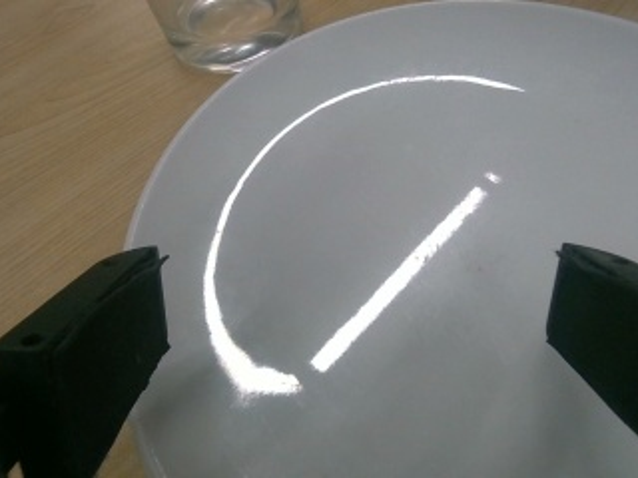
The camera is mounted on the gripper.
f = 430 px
Give me the range from the camera to pixel (182, 239). Use cm. Answer in JSON. -> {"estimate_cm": 13.1}
What's the range from the camera to pixel (463, 395)? Use cm. Answer in JSON. -> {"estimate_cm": 11.1}
From where the camera stands, is pixel (270, 395) or pixel (256, 226) closer? Answer in JSON. -> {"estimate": "pixel (270, 395)"}
Camera-to-pixel (176, 172) range? Use cm. Answer in JSON. -> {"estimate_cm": 13.9}
In this picture, how far from the camera is pixel (331, 110)? Use cm. Answer in JSON. -> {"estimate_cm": 16.0}
What is the depth value of pixel (238, 126)? Use cm. Answer in JSON. -> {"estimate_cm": 15.1}
what's the real distance pixel (176, 172) to pixel (270, 395)
Use cm. Answer in JSON. -> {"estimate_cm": 7.5}
